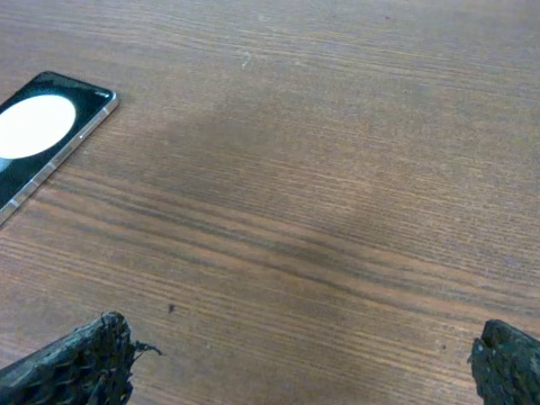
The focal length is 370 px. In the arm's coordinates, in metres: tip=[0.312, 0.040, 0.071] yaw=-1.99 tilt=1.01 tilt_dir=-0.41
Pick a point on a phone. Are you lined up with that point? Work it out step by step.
Phone: at (14, 147)
Where the gripper would land if it went straight down: (310, 379)
Offset right in the image ≈ -0.195 m
Offset up in the image ≈ 0.135 m
Image right, in the arm's axes = (cos(yaw), sin(yaw)) = (cos(-1.99), sin(-1.99)) = (-0.407, -0.913)
Image up, in the arm's axes = (-sin(yaw), cos(yaw)) = (0.913, -0.407)
Move = offset right · image right + offset up · image up = -0.195 · (-0.407, -0.913) + 0.135 · (0.913, -0.407) = (0.203, 0.123) m
New position = tip + move = (0.312, 0.040) + (0.203, 0.123) = (0.515, 0.163) m
Distance to move = √(0.203² + 0.123²) = 0.237 m
Lined up (within 0.02 m)? 0.237 ≥ 0.02, so no
